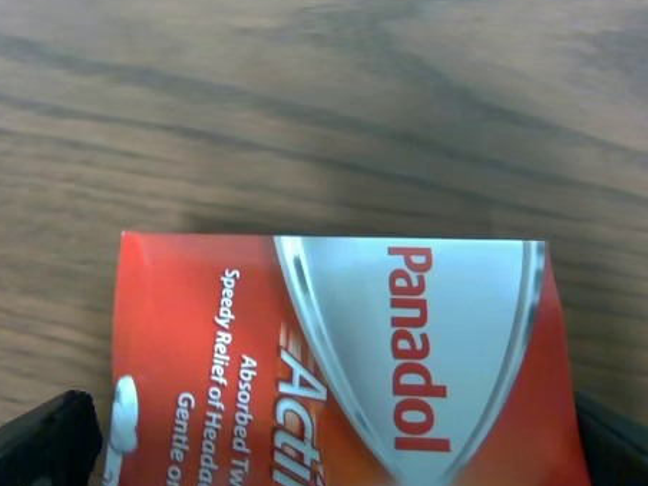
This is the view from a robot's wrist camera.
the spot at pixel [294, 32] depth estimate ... 0.162 meters
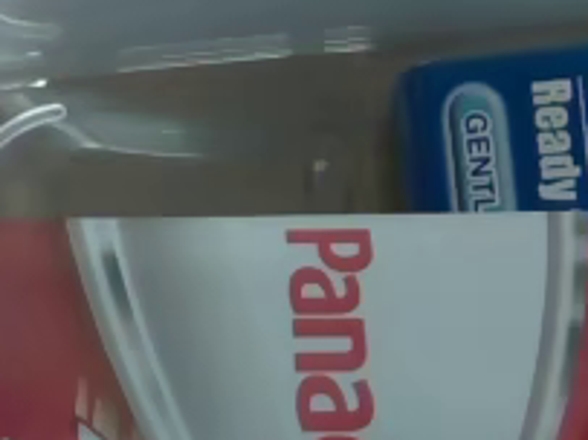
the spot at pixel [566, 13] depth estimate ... 0.171 meters
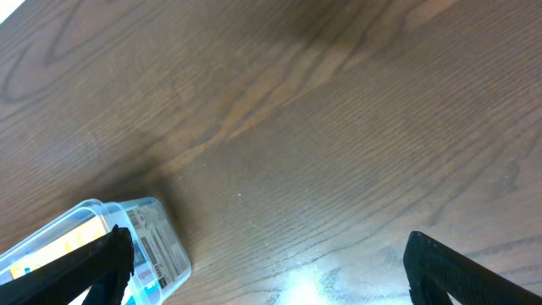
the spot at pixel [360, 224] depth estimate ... 0.286 meters
